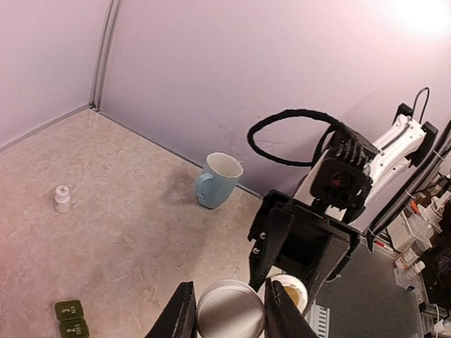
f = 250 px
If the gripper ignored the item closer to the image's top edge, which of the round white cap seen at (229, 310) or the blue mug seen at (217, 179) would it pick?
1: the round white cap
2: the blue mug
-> 1
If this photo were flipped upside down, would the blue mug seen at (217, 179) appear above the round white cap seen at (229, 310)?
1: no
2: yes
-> 1
